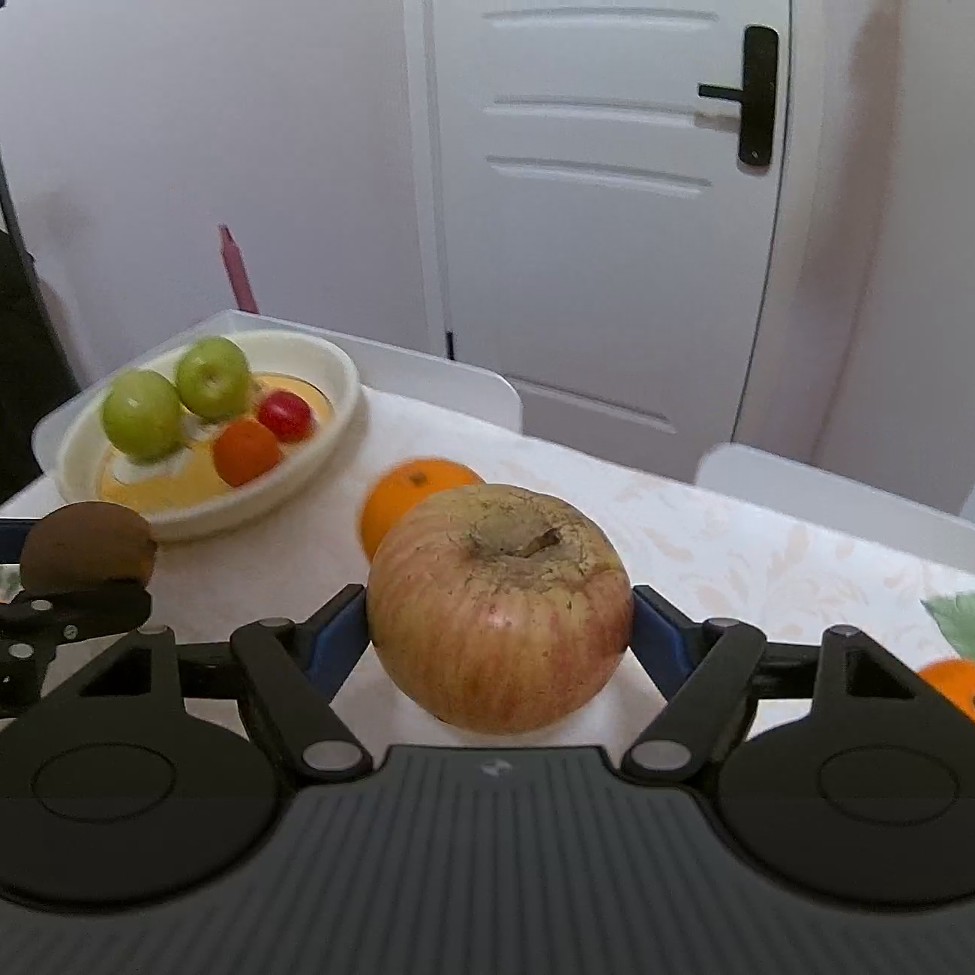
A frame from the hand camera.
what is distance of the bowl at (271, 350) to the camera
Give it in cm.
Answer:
Roughly 38.3 cm.
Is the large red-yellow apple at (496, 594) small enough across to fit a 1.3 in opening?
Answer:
Nope.
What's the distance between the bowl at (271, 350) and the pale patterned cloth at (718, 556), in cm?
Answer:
Roughly 32.6 cm.
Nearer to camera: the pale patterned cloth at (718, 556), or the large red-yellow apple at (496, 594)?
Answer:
The large red-yellow apple.
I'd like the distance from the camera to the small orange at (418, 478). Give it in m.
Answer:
Roughly 0.229 m.
